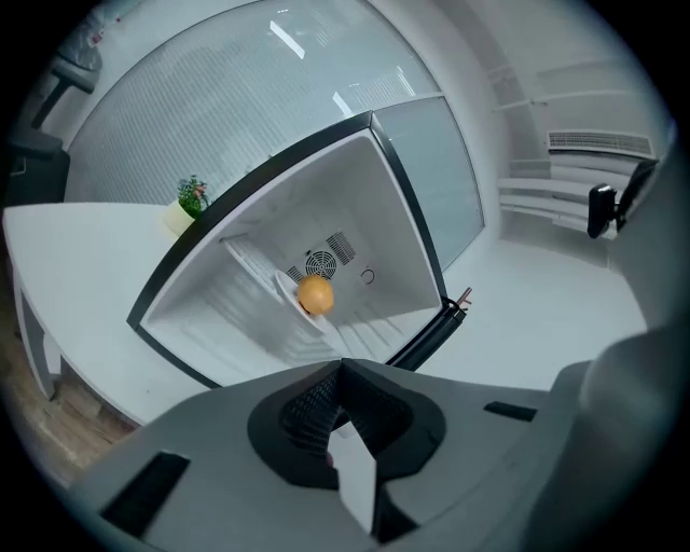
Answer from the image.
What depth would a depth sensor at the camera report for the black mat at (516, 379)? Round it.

I don't see any black mat in this image.

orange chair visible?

no

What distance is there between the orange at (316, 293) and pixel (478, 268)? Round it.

1.42 metres

